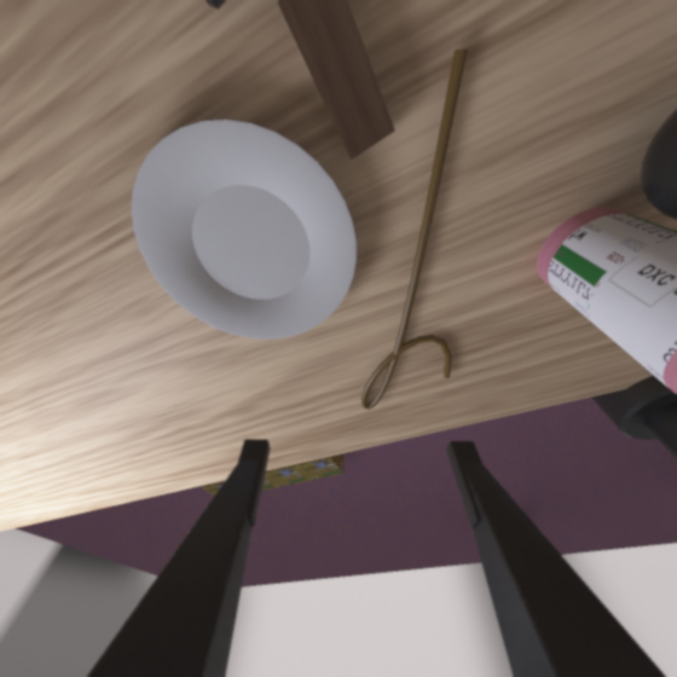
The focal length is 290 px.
Prompt: Would you say the spot at pixel 653,371 is behind the plate at 243,229, depth-wise, from the camera's view?
Response: no

Prompt: Okay, the block at 340,70 versus the spot at pixel 438,467: which one's closer to the camera?
Response: block at 340,70

Prompt: I'd like the distance from the camera to the spot at pixel 186,347. (in centimeters) Number only.
Response: 26.3

Prompt: Check whether the distance from the camera to the spot at pixel 601,227 exceeds 10 centimetres.
Response: yes

Prompt: How far into the scene is the spot at pixel 69,323, counting from the camera? (in centimeters) Number only.
Response: 24.8

Prompt: Distance of the spot at pixel 71,63 from the lens? (in centimeters) Number only.
Response: 14.6

